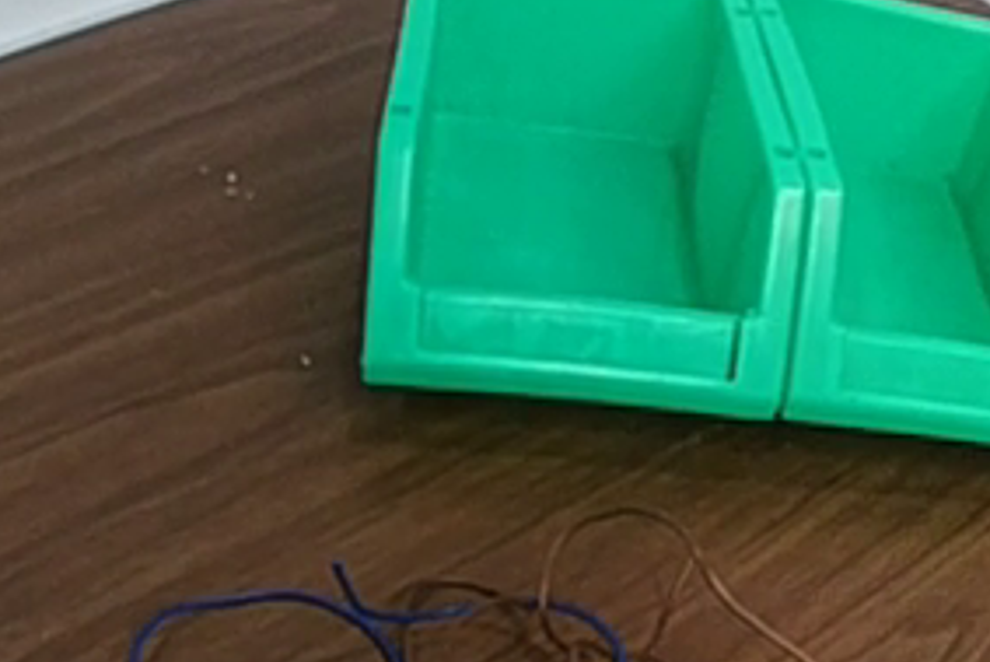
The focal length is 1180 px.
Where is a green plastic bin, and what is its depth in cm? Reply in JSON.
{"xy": [589, 176], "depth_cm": 43.4}
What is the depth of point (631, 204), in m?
0.424
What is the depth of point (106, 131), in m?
0.446
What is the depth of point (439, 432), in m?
0.351
